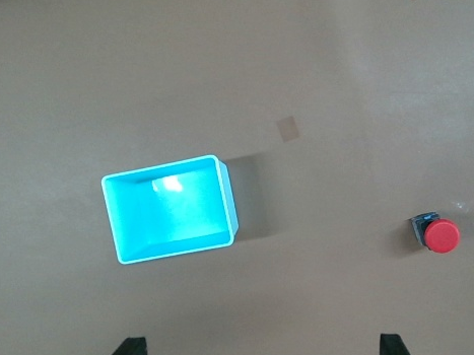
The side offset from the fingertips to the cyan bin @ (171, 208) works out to 6.0 in to the left.
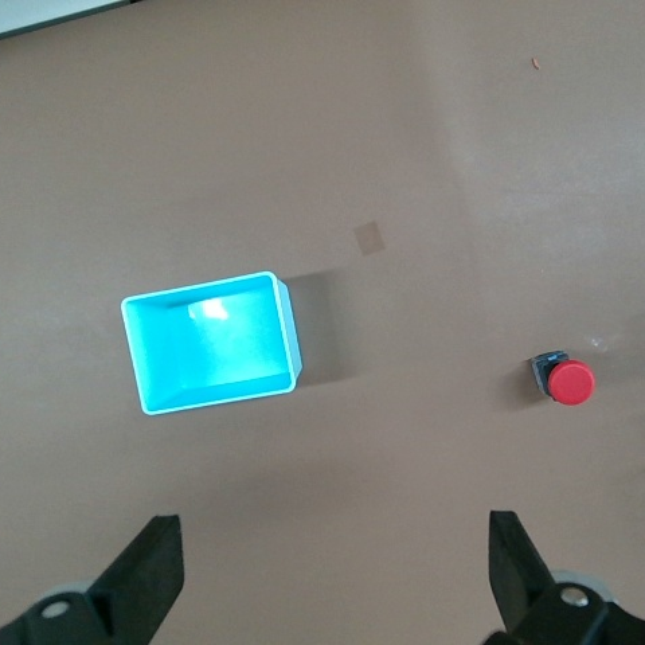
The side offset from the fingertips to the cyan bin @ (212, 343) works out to 6.0 in to the left.
